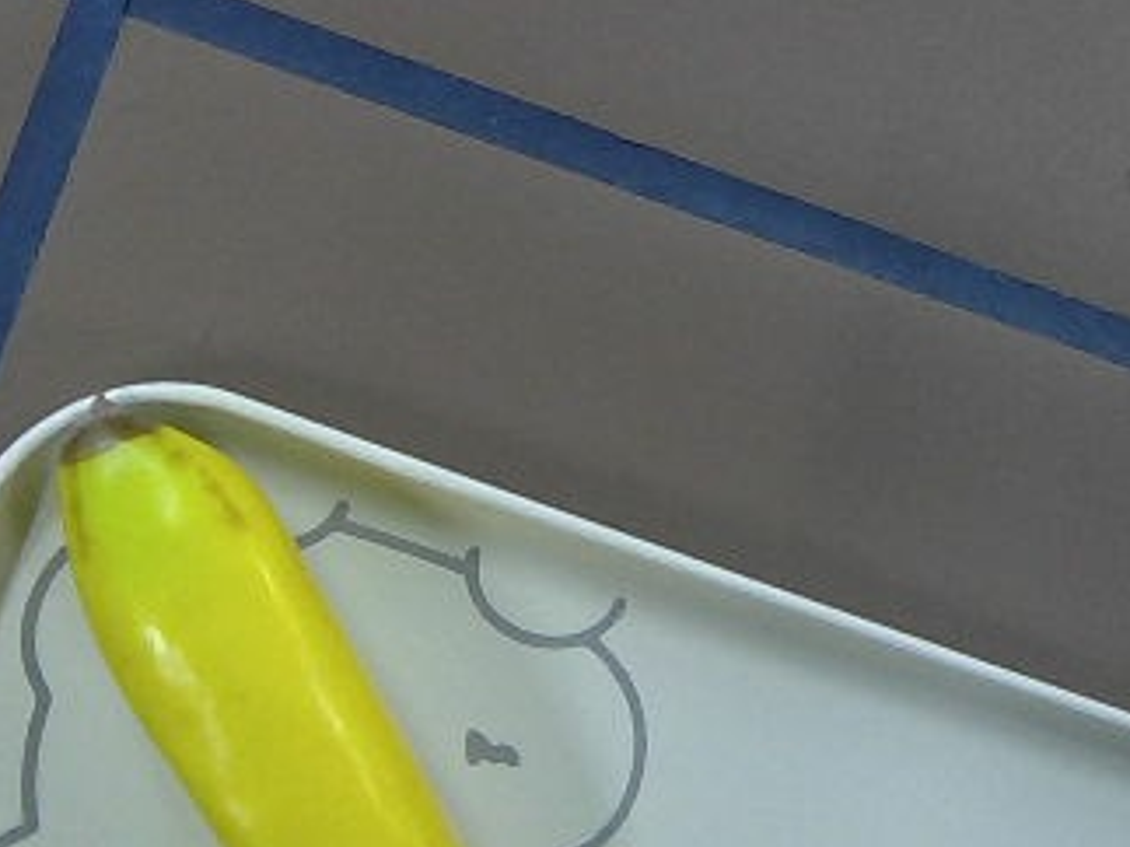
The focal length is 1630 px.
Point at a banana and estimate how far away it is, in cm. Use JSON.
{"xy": [236, 663], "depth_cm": 25.3}
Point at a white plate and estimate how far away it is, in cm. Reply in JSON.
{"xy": [746, 803], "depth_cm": 30.5}
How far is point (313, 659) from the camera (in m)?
0.257
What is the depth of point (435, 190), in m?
0.304
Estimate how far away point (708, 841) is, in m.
0.302
